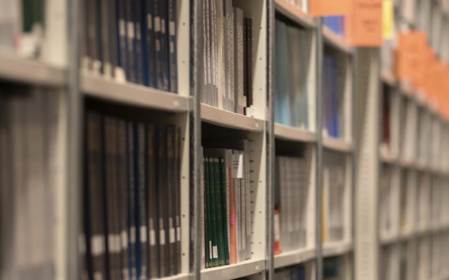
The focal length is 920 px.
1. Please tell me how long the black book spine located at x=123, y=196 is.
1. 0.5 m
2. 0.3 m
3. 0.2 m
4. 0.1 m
2.
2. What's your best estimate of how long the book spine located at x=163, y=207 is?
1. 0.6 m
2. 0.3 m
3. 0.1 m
2.
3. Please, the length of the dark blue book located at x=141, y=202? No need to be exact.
0.3 m
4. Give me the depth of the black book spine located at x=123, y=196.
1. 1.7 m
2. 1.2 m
1.
